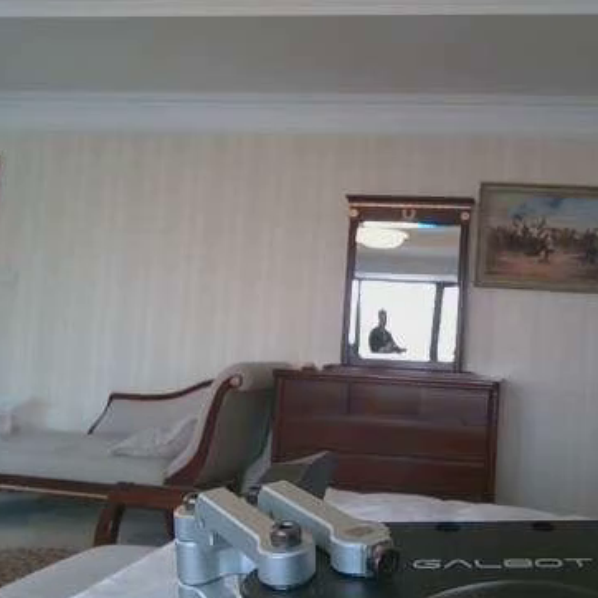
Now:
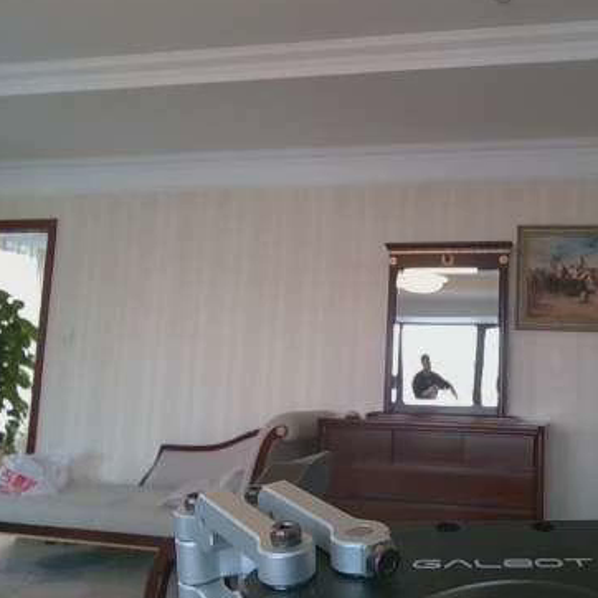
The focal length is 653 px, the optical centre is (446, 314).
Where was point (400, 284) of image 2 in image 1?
[360, 238]
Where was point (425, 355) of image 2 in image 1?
[382, 310]
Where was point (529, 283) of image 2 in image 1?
[490, 240]
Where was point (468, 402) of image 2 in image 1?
[424, 357]
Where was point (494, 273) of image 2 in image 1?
[455, 229]
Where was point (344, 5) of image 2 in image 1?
out of view
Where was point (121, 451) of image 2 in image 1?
[69, 399]
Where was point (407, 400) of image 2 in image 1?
[363, 353]
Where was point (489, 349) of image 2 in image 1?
[447, 305]
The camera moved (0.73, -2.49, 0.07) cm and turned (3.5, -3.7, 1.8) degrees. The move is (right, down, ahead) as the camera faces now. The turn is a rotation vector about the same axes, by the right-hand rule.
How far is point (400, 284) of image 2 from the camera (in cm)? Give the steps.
Same point in image 1: (360, 238)
Lens distortion: small
Corrected for the turn = (360, 238) rotated by (-3.5, 3.7, -1.8) degrees = (401, 281)
Disparity in y = 281 - 284 = -3 px, too small to triangulate
Estimated depth: about 386.0 cm
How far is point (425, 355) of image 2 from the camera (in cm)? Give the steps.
Same point in image 1: (382, 310)
Lens distortion: small
Corrected for the turn = (382, 310) rotated by (-3.5, 3.7, -1.8) degrees = (425, 351)
Disparity in y = 351 - 355 = -4 px, too small to triangulate
Estimated depth: about 379.5 cm
